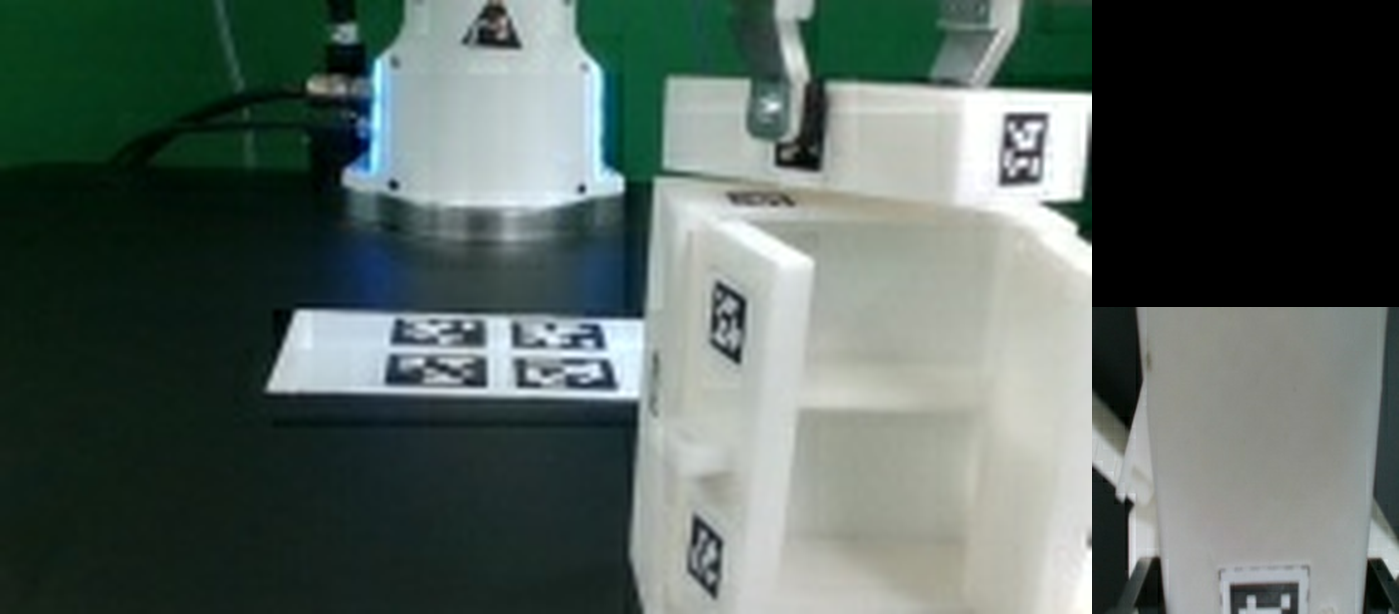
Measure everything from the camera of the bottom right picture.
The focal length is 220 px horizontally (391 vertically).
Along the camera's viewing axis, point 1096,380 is two hundred twenty-seven millimetres out.
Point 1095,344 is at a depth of two hundred twenty-one millimetres.
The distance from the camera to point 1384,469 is two hundred thirty-two millimetres.
